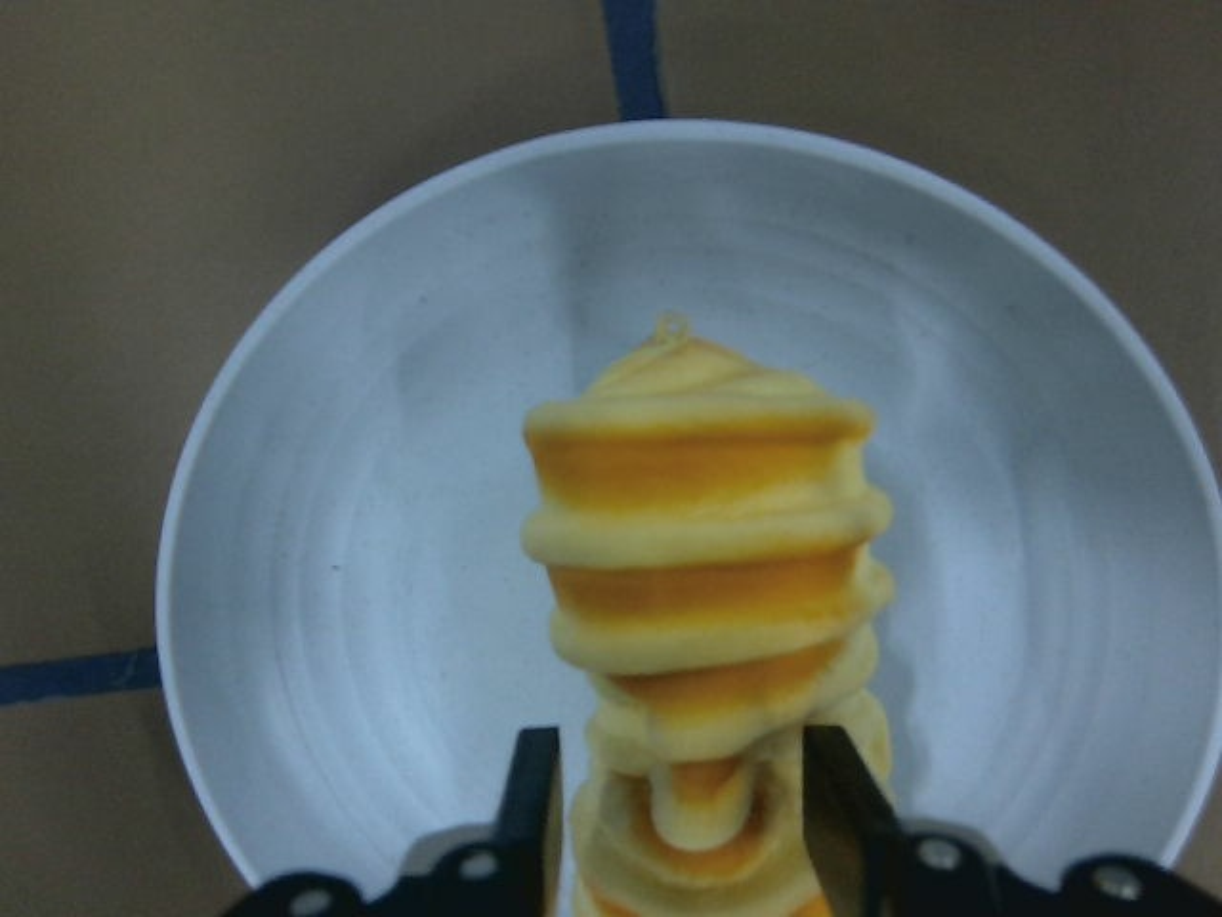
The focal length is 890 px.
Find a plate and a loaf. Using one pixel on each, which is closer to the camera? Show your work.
Plate: pixel (382, 537), depth ~ 18.9 cm
Loaf: pixel (697, 556), depth ~ 13.5 cm
Depths: 13.5 < 18.9
Closer: loaf
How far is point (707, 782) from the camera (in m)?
0.143
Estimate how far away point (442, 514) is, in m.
0.188
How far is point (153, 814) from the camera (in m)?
0.217
